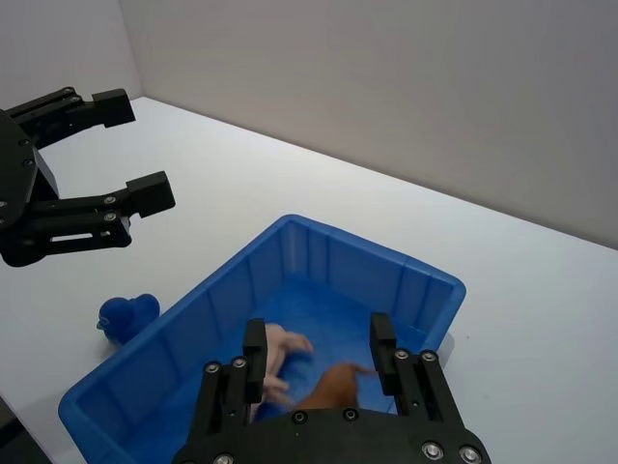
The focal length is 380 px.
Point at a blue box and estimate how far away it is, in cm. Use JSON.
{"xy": [310, 277], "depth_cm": 39.7}
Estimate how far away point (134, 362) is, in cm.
25.8
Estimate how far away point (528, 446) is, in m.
0.273
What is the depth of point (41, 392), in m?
0.310
